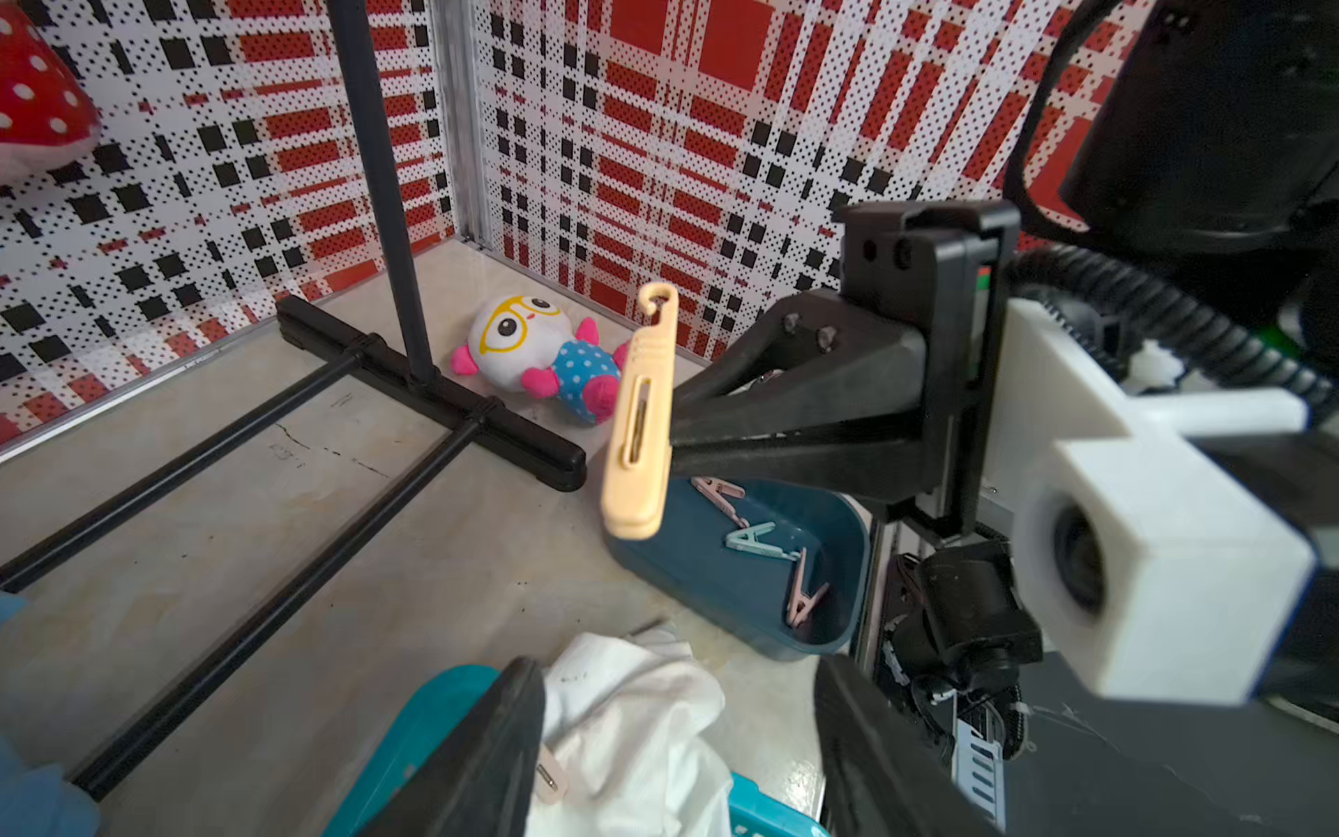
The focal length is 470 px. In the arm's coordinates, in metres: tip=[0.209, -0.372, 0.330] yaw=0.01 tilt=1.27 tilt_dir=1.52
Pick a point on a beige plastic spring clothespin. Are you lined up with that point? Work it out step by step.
Beige plastic spring clothespin: pixel (639, 446)
Going straight down, the gripper lands at: (599, 824)
Gap right in the image ≈ -0.013 m (as if seen from straight overhead; perspective puts the point's pixel right of the landing spot)
Gap up in the image ≈ 0.041 m
Image right, in the arm's axes = (cos(yaw), sin(yaw)) = (cos(0.01), sin(0.01)) = (1.000, 0.010)
Image up, in the arm's axes = (-sin(yaw), cos(yaw)) = (-0.010, 1.000)
Move = gap right · image right + gap up · image up = -0.013 · (1.000, 0.010) + 0.041 · (-0.010, 1.000) = (-0.013, 0.041) m
Target = tip + move = (0.209, -0.372) + (-0.013, 0.041) = (0.196, -0.331) m
Distance to move = √((-0.013)² + 0.041²) = 0.043 m
Lined up (within 0.02 m)? 0.043 ≥ 0.02, so no
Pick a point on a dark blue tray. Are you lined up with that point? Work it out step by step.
Dark blue tray: pixel (830, 533)
Going straight down, the gripper lands at: (599, 824)
Gap right in the image ≈ 0.219 m
Gap up in the image ≈ 0.236 m
Image right, in the arm's axes = (cos(yaw), sin(yaw)) = (cos(0.01), sin(0.01)) = (1.000, 0.010)
Image up, in the arm's axes = (-sin(yaw), cos(yaw)) = (-0.010, 1.000)
Move = gap right · image right + gap up · image up = 0.219 · (1.000, 0.010) + 0.236 · (-0.010, 1.000) = (0.217, 0.238) m
Target = tip + move = (0.209, -0.372) + (0.217, 0.238) = (0.426, -0.134) m
Distance to move = √(0.217² + 0.238²) = 0.322 m
Lined up (within 0.02 m)? 0.322 ≥ 0.02, so no
